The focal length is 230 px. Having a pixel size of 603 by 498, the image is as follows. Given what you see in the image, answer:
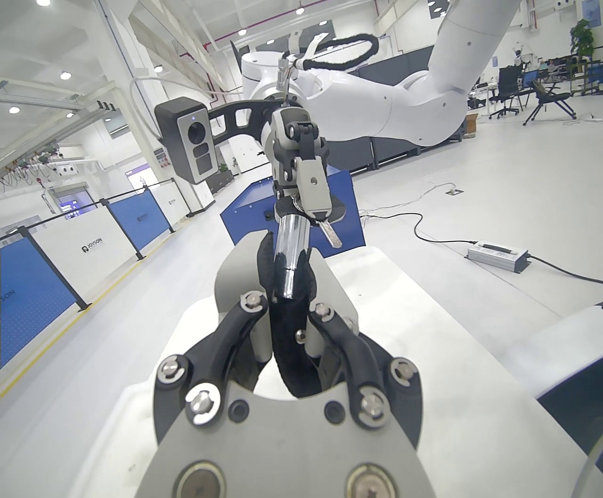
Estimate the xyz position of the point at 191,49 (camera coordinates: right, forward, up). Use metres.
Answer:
(-2.420, 5.286, 5.055)

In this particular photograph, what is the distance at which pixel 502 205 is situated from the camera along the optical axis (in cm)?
172.9

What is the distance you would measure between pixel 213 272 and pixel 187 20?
6689 mm

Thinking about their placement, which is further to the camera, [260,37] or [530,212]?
[260,37]

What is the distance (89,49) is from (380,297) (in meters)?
6.376

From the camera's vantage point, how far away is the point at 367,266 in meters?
0.569

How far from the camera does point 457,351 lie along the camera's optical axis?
0.308 m

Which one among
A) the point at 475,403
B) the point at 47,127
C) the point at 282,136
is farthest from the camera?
the point at 47,127

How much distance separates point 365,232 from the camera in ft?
7.087

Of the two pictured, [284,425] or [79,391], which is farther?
[79,391]

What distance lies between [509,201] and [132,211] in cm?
545.1

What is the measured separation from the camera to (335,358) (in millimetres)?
76

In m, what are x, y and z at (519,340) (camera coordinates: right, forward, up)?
(0.933, 0.839, -0.349)

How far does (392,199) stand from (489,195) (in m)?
0.914

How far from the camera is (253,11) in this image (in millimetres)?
5458

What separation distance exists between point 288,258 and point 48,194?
6660 mm

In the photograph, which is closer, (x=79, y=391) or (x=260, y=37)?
(x=79, y=391)

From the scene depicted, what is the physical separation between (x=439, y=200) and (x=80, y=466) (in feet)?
10.472

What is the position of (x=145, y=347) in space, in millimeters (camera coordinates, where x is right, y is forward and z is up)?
(-1072, 1646, -703)

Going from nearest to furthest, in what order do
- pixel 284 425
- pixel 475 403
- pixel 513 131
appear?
pixel 284 425 < pixel 475 403 < pixel 513 131

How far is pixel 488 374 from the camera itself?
266 mm

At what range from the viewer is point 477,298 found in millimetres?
1090

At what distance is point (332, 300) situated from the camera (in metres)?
0.095
